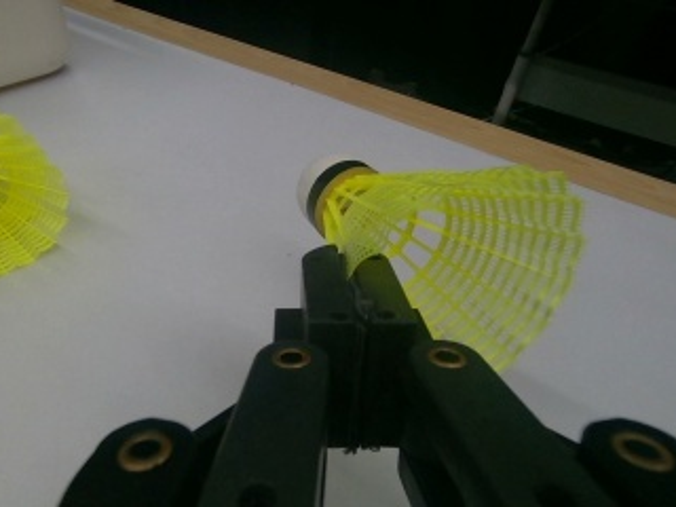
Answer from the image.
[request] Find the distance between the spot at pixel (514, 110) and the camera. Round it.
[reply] 1.58 m
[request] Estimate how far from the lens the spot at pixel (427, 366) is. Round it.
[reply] 0.07 m
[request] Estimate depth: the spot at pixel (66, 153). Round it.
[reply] 0.27 m
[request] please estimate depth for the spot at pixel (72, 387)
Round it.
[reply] 0.16 m
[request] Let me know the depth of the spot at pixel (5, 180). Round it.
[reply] 0.21 m
